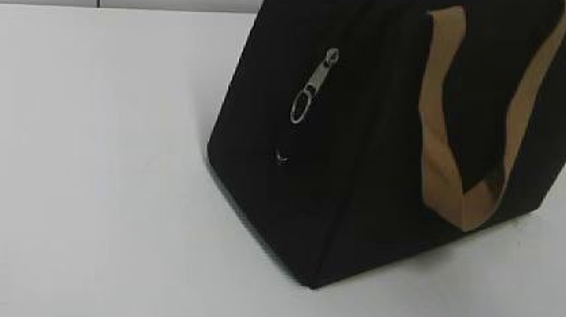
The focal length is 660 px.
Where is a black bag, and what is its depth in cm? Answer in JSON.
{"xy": [342, 169], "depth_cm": 38.5}
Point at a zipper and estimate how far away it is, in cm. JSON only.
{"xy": [314, 84], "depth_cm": 37.8}
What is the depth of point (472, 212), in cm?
41.3
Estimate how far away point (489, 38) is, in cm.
35.2
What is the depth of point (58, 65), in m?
0.622
